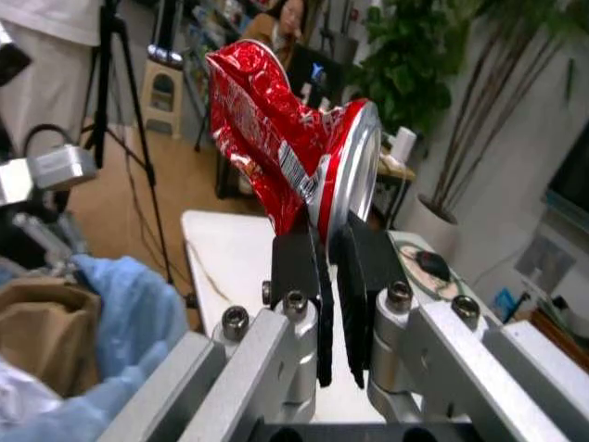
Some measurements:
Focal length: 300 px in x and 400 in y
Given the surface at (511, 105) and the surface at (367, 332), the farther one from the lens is the surface at (511, 105).
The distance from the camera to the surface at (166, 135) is 2.57 metres.
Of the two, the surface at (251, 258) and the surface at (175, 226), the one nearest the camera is the surface at (251, 258).
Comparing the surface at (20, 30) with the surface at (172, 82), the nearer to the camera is the surface at (20, 30).
